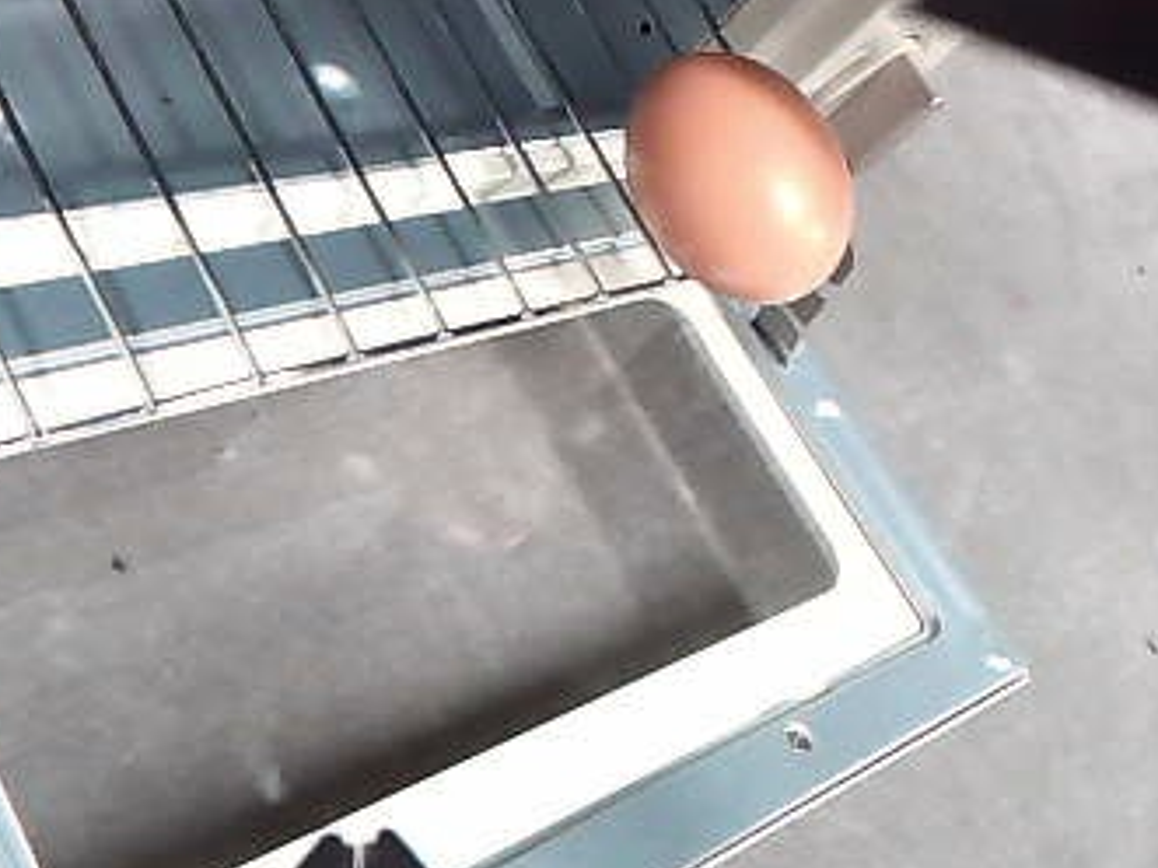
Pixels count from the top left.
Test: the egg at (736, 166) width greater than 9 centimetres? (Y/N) N
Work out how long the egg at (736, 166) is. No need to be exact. 6 centimetres end to end.
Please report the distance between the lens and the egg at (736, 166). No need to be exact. It's roughly 32 centimetres from the lens.
